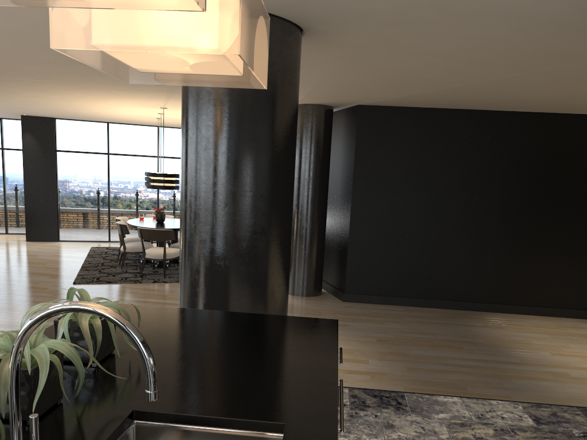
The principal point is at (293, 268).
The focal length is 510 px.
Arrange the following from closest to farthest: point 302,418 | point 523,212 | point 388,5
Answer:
point 302,418
point 388,5
point 523,212

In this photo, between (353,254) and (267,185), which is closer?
(267,185)

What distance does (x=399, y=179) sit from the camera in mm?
6931

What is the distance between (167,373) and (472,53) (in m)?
3.52

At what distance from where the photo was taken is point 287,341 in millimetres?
2032

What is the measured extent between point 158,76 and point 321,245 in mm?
5586

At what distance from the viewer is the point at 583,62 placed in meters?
4.00

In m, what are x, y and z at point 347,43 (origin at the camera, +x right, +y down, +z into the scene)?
(0.41, -1.70, 3.81)

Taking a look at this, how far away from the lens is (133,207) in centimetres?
1195

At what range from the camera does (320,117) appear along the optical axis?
23.0 ft

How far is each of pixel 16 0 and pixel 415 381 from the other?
4117 mm

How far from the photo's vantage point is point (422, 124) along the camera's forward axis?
6.78 meters

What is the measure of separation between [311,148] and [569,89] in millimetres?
3219

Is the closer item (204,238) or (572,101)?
(204,238)

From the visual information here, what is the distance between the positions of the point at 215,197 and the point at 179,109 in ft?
18.9

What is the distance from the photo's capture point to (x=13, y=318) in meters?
5.67

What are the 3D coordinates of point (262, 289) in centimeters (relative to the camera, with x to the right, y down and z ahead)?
(-22, 15, 356)

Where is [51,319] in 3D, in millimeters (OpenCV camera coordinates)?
(-2729, 581, 5702)

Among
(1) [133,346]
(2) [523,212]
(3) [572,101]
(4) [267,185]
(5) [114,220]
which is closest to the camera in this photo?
(1) [133,346]

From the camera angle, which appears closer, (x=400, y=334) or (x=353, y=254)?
(x=400, y=334)

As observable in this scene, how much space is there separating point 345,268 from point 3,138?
945 cm

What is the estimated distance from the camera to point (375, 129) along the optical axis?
6.85m

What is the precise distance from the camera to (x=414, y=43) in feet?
12.2
